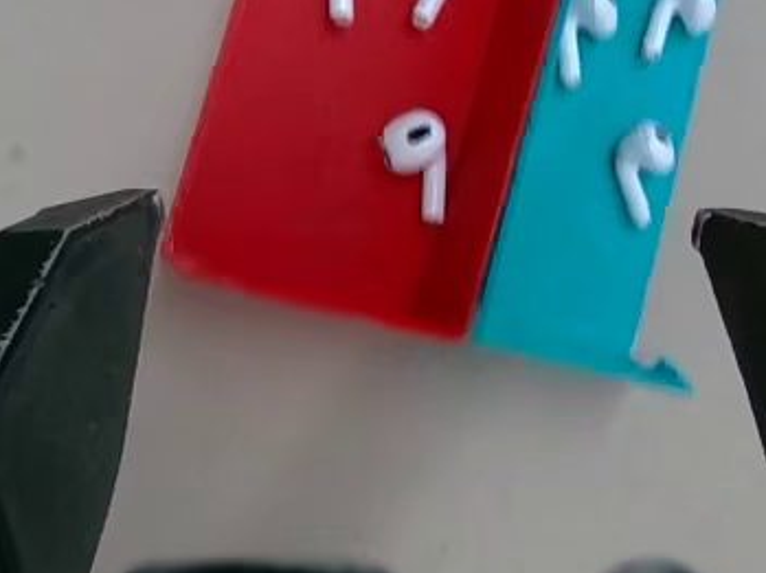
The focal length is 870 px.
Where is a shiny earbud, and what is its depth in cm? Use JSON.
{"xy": [415, 137], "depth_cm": 23.6}
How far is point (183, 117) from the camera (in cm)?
22.1
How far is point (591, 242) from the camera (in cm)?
26.1
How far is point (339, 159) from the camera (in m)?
0.233
